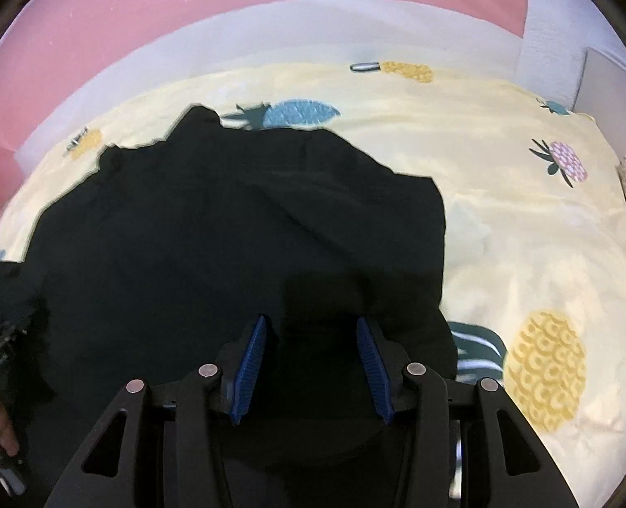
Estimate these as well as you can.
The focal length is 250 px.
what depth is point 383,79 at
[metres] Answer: around 0.346 metres
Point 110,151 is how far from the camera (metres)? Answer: around 0.236 metres
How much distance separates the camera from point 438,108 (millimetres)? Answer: around 298 millimetres
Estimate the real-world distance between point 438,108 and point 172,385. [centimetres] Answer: around 41.8 centimetres
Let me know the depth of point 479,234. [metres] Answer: around 0.177 metres
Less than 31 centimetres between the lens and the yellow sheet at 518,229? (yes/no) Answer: yes
